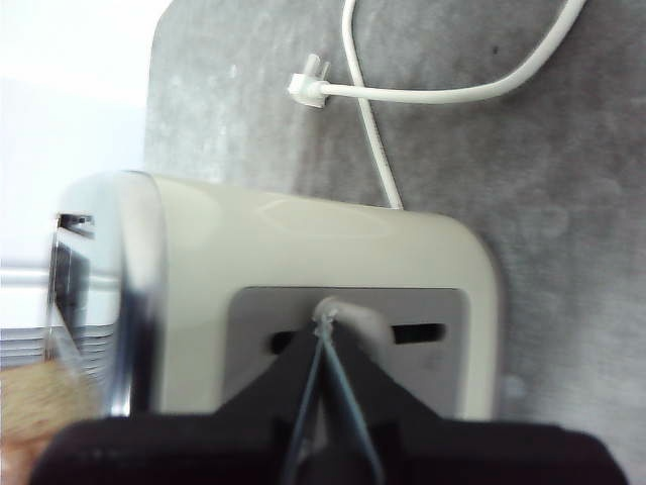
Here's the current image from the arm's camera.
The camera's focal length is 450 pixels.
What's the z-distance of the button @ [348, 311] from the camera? 15.3 centimetres.
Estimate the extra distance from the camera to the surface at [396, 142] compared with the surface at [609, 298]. 11.3 centimetres.
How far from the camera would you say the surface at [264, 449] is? 5.3 centimetres.
